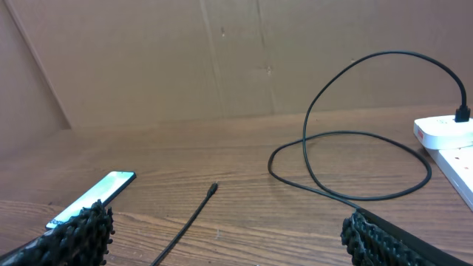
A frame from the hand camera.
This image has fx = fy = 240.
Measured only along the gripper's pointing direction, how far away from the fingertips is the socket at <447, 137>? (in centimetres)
Estimated 22.7 cm.
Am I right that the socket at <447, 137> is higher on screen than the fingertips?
Yes.
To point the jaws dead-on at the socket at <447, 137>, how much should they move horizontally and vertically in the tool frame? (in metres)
You'd move 0.294 m right and 0.072 m down.
